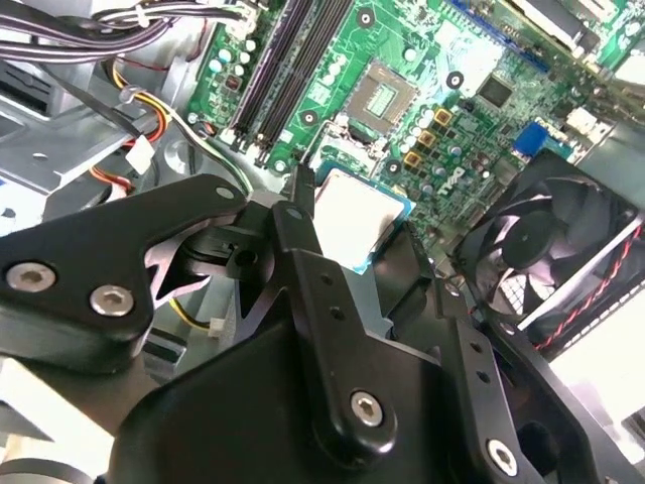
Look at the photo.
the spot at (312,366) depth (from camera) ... 68mm
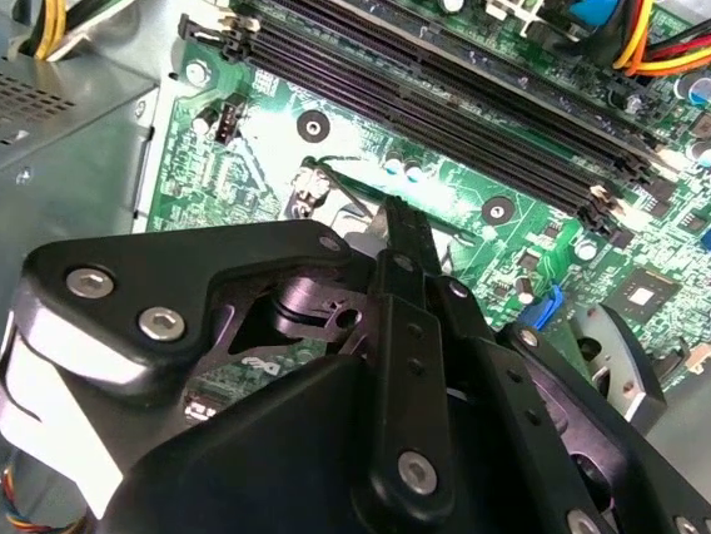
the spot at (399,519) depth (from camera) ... 59mm
